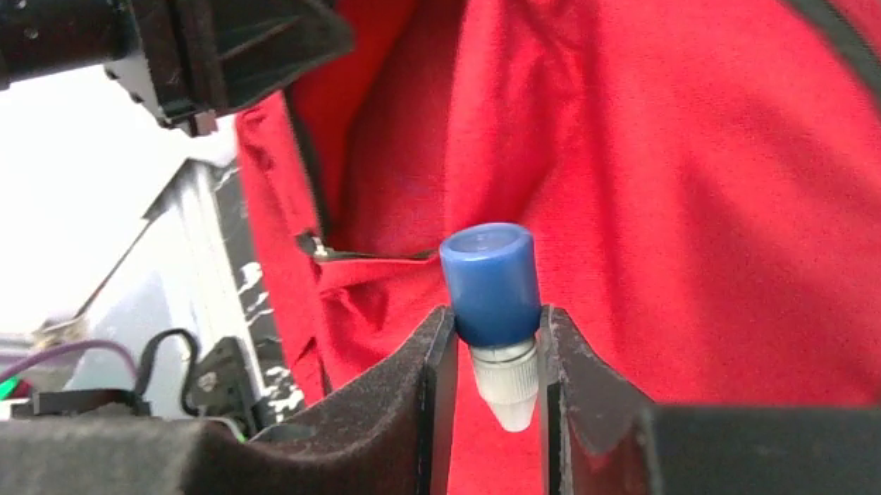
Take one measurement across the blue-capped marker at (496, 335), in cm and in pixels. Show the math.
Actual size ≈ 5.2 cm
Edge pixels: (484, 225), (507, 430)
Size in the image = √((507 - 484)² + (430 - 225)²) = 206 px
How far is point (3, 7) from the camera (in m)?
0.165
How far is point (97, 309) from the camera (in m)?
0.675
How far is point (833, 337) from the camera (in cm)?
18.6
